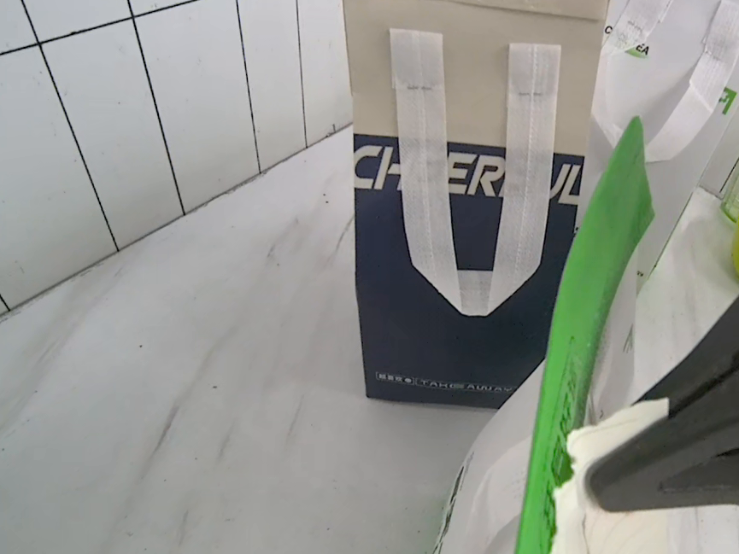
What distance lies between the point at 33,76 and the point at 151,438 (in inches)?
8.33

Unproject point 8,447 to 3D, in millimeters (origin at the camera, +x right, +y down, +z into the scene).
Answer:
(-190, 91, 377)

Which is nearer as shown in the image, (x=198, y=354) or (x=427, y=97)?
(x=427, y=97)

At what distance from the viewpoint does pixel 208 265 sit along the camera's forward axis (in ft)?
1.558

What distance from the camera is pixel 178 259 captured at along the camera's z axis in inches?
18.77

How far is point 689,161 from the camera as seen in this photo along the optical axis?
1.232ft

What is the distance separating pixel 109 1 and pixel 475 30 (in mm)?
257

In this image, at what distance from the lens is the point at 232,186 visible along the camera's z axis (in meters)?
0.562

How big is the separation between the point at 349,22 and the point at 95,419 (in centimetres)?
26.3

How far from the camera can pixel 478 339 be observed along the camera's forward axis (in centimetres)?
35.1

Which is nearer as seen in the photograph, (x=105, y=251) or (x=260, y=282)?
(x=260, y=282)

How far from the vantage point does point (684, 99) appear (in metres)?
0.367

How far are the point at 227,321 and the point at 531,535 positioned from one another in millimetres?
370

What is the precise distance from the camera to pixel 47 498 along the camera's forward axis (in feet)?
1.172

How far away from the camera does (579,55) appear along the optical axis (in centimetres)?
26.5

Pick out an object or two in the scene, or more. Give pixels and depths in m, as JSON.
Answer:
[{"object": "navy bag", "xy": [469, 256], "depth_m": 0.318}]

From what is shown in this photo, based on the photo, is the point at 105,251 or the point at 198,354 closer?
the point at 198,354

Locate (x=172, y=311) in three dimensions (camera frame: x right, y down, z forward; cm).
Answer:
(-12.6, 2.5, 44.4)
